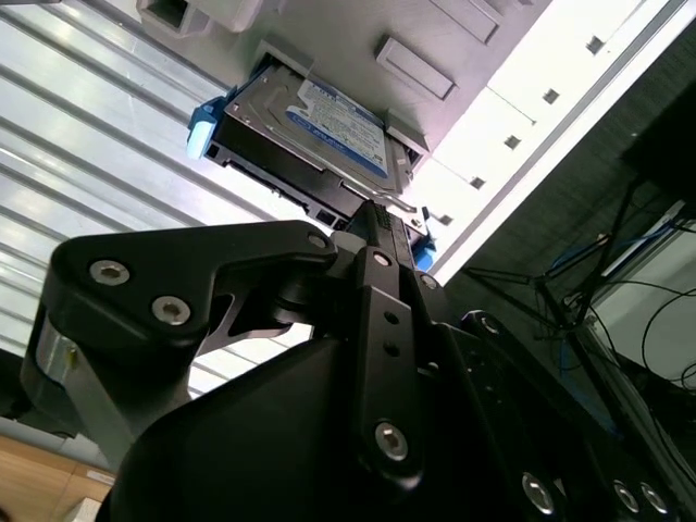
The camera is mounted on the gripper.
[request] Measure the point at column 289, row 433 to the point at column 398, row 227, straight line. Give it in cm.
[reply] about 8.9 cm
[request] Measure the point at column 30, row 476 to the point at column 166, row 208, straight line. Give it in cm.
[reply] about 75.9 cm
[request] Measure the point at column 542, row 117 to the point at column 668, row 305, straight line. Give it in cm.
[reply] about 125.3 cm
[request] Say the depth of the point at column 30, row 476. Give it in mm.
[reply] about 791 mm
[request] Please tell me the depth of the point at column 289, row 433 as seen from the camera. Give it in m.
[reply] about 0.066 m
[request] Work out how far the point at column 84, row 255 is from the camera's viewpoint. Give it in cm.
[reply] about 7.5 cm
